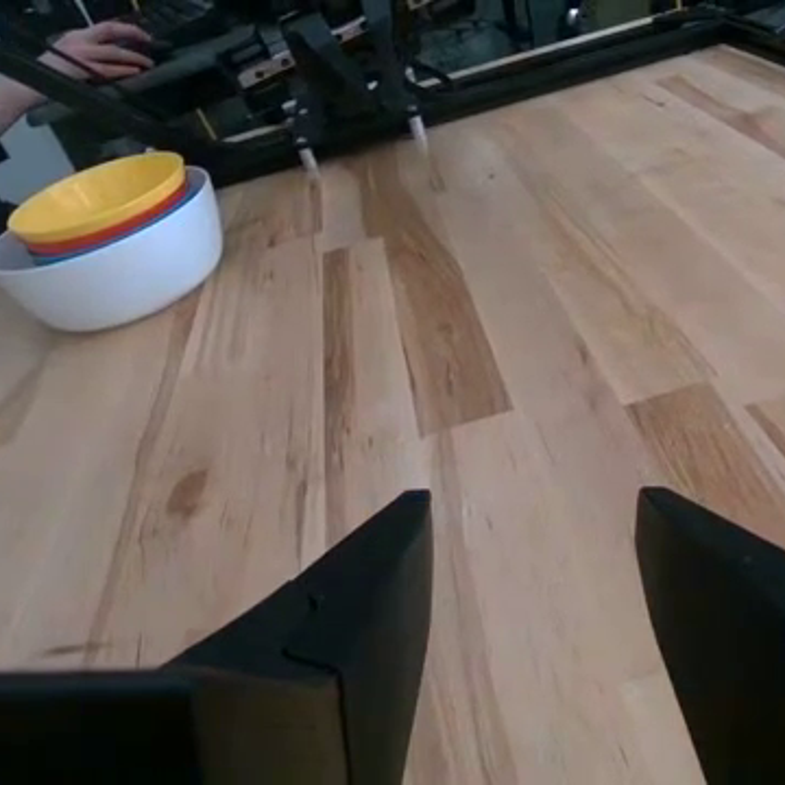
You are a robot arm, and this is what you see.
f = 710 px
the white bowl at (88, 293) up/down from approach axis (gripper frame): Down 4.2 centimeters.
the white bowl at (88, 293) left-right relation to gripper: Left.
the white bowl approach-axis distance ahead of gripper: 34.7 centimeters.
